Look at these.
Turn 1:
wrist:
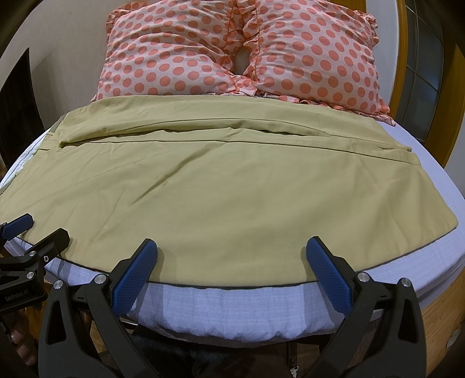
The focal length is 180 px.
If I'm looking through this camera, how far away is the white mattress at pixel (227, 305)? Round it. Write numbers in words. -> nine centimetres
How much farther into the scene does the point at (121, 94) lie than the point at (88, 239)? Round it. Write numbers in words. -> twenty-four centimetres
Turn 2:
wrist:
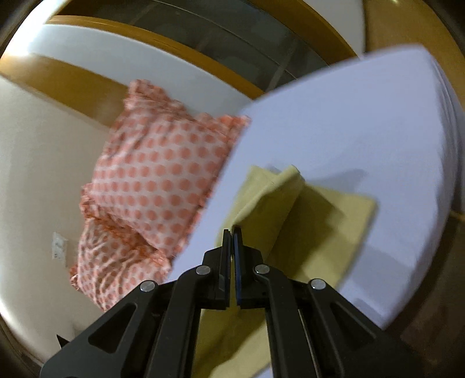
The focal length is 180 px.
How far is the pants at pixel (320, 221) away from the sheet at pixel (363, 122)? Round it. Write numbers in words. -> eleven centimetres
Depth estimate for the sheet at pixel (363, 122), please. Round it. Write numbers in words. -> fourteen centimetres
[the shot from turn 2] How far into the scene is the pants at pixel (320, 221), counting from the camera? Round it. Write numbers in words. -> fourteen centimetres
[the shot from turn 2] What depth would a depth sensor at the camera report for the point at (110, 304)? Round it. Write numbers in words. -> forty-six centimetres
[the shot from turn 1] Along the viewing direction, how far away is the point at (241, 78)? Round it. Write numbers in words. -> forty-two centimetres
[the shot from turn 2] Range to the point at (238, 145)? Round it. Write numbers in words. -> forty-three centimetres
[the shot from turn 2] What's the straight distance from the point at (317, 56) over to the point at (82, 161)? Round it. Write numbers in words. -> one hundred seventy-one centimetres
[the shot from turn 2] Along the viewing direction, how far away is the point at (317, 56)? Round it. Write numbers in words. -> one hundred four centimetres
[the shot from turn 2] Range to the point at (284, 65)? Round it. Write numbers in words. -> ninety-seven centimetres
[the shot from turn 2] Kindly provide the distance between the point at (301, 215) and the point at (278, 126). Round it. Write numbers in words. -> nineteen centimetres
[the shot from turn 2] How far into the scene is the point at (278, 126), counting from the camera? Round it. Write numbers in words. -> twenty-nine centimetres
